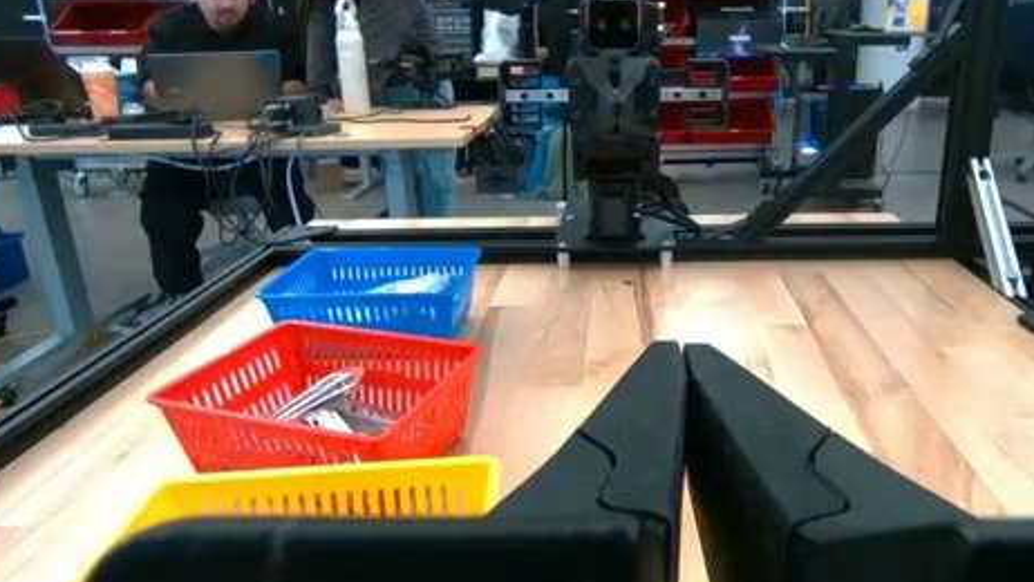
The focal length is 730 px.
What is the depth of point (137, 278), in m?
3.104
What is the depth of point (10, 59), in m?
2.492
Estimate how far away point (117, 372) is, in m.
0.534
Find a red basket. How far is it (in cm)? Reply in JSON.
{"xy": [222, 446], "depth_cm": 38.6}
